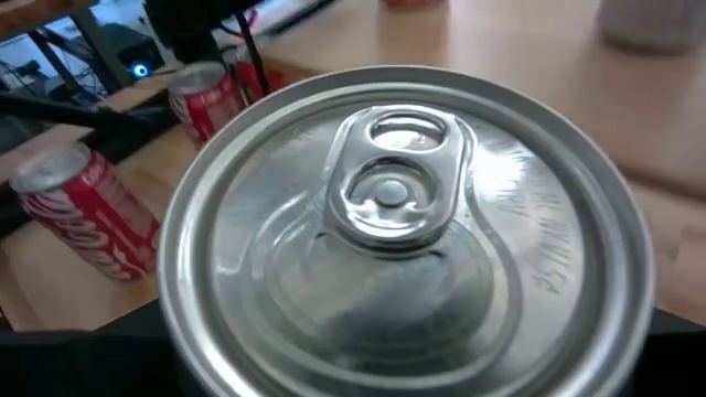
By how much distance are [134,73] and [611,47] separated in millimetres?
2137

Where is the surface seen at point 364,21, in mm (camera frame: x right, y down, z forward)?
(10, -153, 309)

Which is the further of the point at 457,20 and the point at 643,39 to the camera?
the point at 457,20

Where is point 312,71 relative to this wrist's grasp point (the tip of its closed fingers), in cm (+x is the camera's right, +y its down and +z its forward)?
(-4.0, -11.4, 15.7)

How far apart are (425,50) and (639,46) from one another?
0.13 meters

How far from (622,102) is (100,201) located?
35.3 cm

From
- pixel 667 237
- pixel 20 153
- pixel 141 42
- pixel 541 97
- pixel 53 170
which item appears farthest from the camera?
pixel 141 42

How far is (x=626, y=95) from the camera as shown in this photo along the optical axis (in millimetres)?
198

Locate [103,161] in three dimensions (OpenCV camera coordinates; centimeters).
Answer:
(-19.6, -3.0, 27.9)

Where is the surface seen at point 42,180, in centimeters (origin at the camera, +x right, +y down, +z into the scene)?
(-22.5, -1.4, 25.7)

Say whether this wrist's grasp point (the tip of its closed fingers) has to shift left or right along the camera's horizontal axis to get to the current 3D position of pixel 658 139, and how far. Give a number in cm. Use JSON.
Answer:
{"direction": "right", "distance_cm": 13.8}

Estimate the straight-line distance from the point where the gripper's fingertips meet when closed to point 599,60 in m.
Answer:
0.21

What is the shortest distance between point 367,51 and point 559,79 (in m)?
0.13

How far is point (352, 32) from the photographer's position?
297 mm

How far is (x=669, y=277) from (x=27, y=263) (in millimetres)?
595

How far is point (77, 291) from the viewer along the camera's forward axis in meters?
0.34

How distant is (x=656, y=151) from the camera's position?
0.17 meters

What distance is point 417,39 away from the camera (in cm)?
27.5

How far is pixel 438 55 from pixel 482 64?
0.106 ft

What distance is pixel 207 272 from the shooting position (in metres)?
0.06

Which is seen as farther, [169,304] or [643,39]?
[643,39]

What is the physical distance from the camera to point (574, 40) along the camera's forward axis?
0.797 feet

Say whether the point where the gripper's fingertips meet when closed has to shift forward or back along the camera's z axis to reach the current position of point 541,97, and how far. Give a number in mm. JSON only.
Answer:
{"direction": "forward", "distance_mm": 98}

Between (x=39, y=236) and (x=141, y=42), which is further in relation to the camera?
(x=141, y=42)

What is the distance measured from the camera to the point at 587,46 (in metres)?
0.24

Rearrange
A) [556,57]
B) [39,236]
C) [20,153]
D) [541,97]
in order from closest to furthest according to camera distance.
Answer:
[541,97] → [556,57] → [39,236] → [20,153]

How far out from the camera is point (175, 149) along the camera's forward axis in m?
0.48
